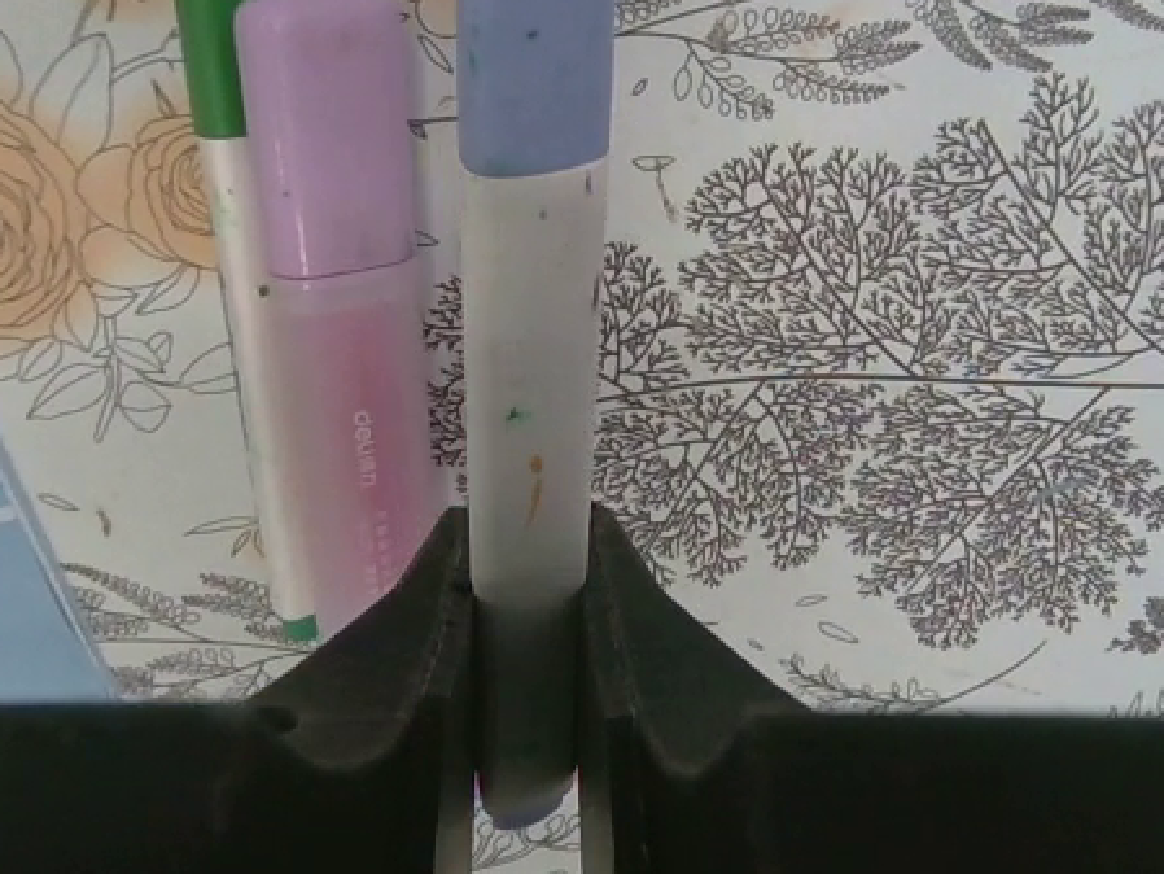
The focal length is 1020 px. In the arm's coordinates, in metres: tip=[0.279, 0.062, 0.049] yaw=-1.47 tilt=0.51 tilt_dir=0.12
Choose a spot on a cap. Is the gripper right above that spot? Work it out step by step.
Cap: at (320, 47)
Where the gripper would land: (533, 528)
Error right in the picture ≈ -0.029 m
Error up in the picture ≈ 0.066 m
Picture right, in the arm's axes = (cos(yaw), sin(yaw)) = (cos(-1.47), sin(-1.47)) = (0.101, -0.995)
Picture up, in the arm's axes = (-sin(yaw), cos(yaw)) = (0.995, 0.101)
Move = error right × picture right + error up × picture up = -0.029 × (0.101, -0.995) + 0.066 × (0.995, 0.101) = (0.063, 0.036) m
Goal = tip + move = (0.279, 0.062) + (0.063, 0.036) = (0.342, 0.098) m
Distance to move = √(0.063² + 0.036²) = 0.073 m
Lined up (within 0.02 m)? 0.073 ≥ 0.02, so no
